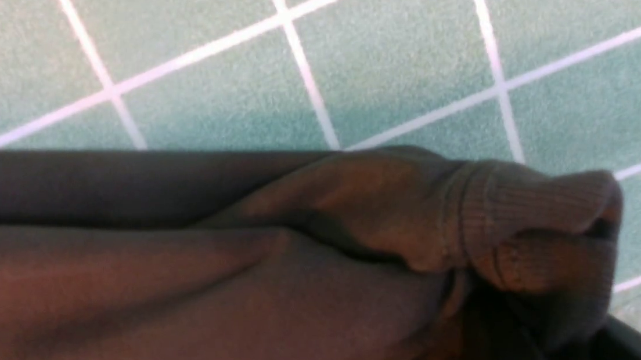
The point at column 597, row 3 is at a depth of 12.9 cm.
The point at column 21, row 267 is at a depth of 12.5 cm.
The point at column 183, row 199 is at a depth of 12.9 cm.
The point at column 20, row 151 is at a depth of 12.9 cm.
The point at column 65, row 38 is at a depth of 12.7 cm.
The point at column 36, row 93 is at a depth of 13.0 cm.
